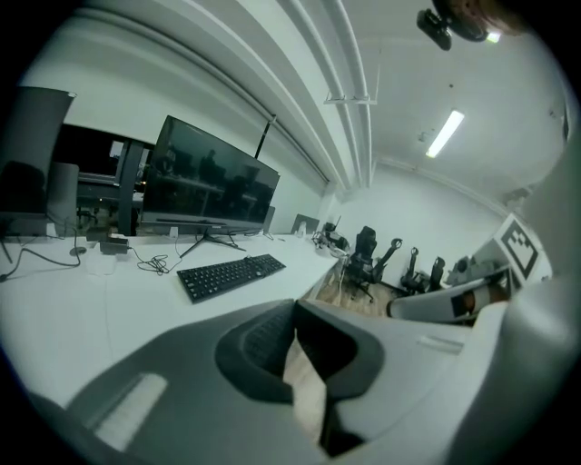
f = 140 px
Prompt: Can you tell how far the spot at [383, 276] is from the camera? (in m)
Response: 2.95 m or so.

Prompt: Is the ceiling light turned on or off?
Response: The ceiling light is turned on.

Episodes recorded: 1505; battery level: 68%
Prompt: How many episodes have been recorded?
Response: 1505 episodes have been recorded.

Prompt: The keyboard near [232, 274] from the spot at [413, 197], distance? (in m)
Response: Approximately 3.98 m.

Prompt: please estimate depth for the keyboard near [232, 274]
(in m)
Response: Around 0.44 m.

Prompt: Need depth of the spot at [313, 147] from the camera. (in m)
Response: Maybe 1.51 m.

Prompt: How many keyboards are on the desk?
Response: There is one keyboard on the desk.

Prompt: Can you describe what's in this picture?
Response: A wide-angle view of an office shows a white desk with a black keyboard and dark monitors, office chairs in the background, and part of a gripper in the foreground.

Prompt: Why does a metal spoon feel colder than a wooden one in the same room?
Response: Metal conducts heat away from your hand faster than wood does.

